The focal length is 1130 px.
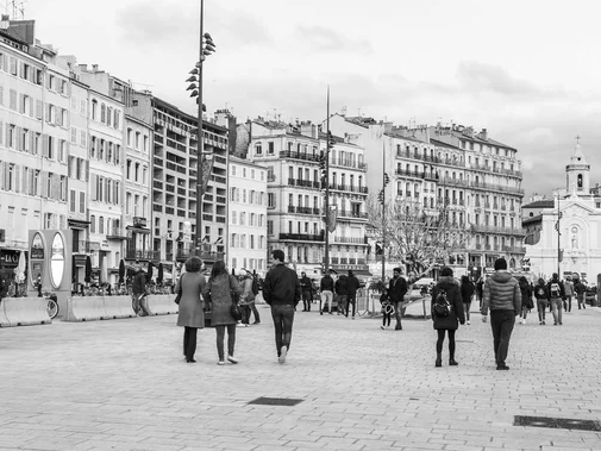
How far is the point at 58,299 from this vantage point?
111 feet

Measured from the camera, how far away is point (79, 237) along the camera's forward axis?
74.7 m

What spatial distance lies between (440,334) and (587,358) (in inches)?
154

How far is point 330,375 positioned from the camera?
1565 cm

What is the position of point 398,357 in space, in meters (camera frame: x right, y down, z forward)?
(1.70, 2.30, 19.62)

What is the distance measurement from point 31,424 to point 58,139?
206 ft

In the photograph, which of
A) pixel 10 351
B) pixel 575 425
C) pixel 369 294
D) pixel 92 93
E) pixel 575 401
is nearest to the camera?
pixel 575 425

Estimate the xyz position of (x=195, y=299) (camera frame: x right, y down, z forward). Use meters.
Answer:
(-1.61, 1.14, 17.36)

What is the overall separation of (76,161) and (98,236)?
6.27m

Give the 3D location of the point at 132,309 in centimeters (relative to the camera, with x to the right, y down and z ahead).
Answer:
(-571, 287, 3830)

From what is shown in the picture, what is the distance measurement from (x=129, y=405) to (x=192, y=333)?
596 centimetres

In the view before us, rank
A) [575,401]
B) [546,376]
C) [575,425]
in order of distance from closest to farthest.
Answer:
[575,425] < [575,401] < [546,376]

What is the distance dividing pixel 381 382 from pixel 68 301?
2067cm

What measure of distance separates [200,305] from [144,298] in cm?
2147

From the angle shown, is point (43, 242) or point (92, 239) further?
point (92, 239)

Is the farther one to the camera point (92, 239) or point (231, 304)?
point (92, 239)

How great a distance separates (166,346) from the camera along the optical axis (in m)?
21.6

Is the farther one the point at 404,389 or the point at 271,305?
the point at 271,305

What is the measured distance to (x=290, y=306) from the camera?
1741cm

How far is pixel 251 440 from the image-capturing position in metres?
9.31

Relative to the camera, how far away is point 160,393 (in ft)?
42.2

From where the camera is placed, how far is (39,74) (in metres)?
68.2

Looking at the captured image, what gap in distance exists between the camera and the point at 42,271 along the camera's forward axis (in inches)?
1360
